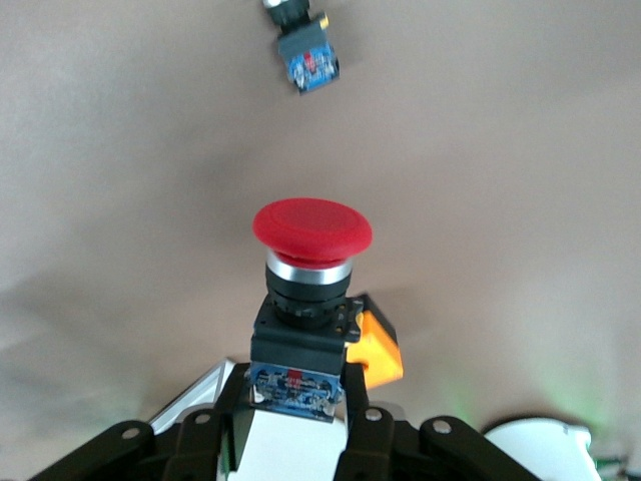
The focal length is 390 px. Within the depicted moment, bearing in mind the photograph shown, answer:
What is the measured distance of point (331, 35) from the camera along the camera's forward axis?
28.8cm

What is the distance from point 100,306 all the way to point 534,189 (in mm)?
489

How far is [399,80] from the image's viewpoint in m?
0.306

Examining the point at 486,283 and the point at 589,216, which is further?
the point at 486,283

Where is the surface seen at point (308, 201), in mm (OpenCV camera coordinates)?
(-5, -15, 144)

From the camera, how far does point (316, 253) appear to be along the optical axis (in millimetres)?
119

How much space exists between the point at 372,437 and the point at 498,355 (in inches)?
18.34

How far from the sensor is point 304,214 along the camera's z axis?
13.4 cm

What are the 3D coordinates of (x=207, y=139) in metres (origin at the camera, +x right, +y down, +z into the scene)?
(-0.100, -0.089, 0.337)

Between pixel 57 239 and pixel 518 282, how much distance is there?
498 mm

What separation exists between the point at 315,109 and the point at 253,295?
0.223 metres

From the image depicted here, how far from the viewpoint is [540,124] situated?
32.6 cm

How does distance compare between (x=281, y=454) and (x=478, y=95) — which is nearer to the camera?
(x=478, y=95)

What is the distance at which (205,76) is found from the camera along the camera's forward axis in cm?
30.6

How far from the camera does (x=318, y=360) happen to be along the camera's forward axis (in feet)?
0.442

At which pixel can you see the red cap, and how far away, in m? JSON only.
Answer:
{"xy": [310, 230], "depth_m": 0.123}

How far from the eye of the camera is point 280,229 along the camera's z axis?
12.4 cm

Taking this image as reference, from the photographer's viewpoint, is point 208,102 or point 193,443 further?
point 208,102
